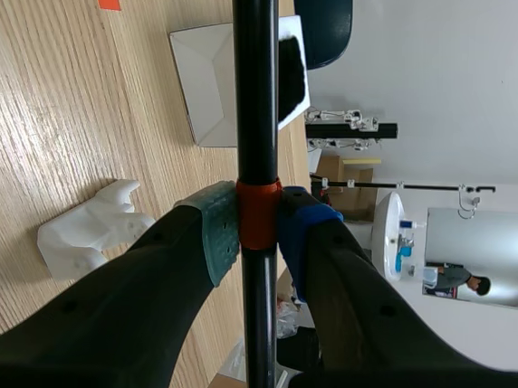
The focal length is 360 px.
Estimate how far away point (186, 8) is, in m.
0.350
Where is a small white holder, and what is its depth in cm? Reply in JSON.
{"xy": [71, 241], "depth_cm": 23.0}
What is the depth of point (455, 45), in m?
1.590
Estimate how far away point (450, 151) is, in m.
2.083
